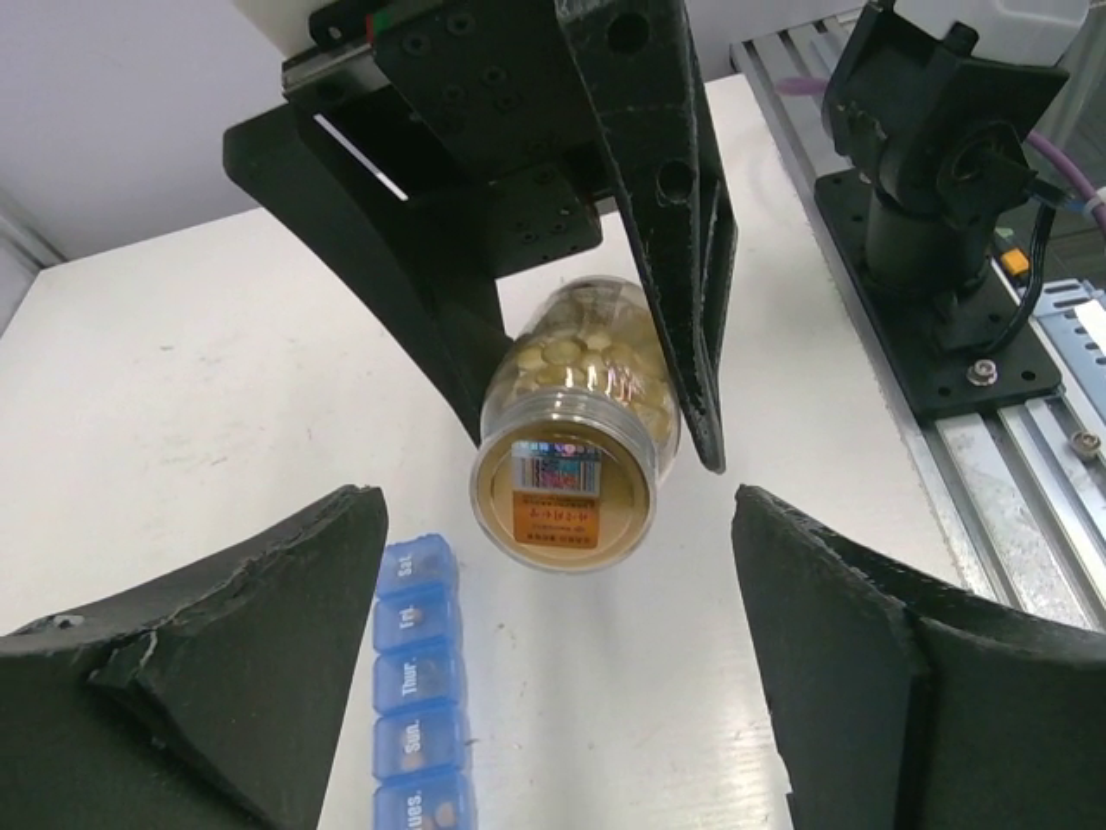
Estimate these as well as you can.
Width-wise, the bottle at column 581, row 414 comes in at 5cm.
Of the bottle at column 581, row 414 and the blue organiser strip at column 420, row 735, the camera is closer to the bottle.
